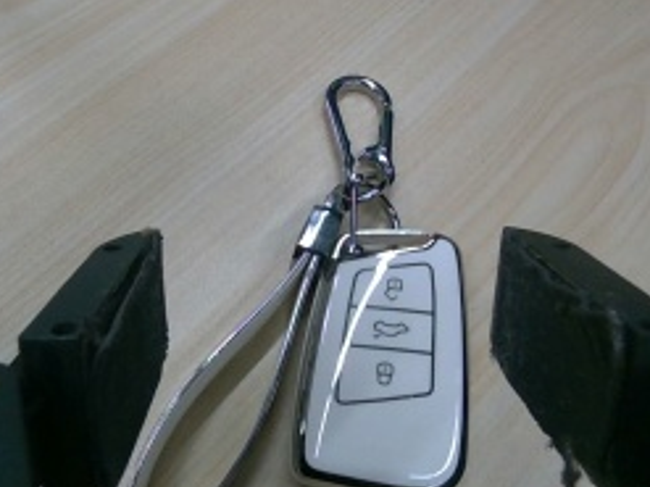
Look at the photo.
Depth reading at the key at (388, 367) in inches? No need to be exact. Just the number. 5
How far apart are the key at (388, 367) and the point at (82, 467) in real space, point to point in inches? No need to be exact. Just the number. 3
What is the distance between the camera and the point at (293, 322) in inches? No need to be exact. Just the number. 6
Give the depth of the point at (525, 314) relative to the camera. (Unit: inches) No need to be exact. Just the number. 4
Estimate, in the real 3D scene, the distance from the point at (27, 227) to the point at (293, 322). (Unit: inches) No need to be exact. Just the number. 3
